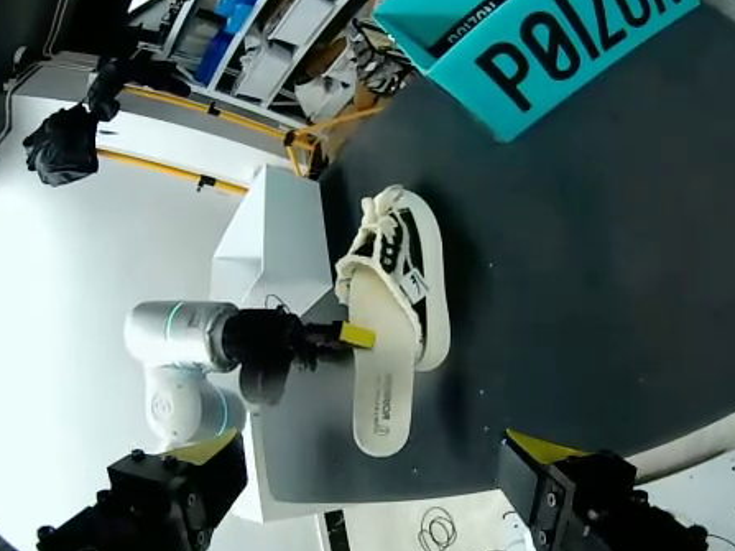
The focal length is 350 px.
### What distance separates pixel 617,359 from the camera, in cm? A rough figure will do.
25cm or so.

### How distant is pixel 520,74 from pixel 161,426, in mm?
I get 622mm.

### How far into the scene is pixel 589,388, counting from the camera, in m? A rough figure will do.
The depth is 0.26m.

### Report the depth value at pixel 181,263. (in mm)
That's 1736mm.

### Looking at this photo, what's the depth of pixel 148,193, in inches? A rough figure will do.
It's about 70in away.

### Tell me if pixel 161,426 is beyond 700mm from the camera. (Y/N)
N

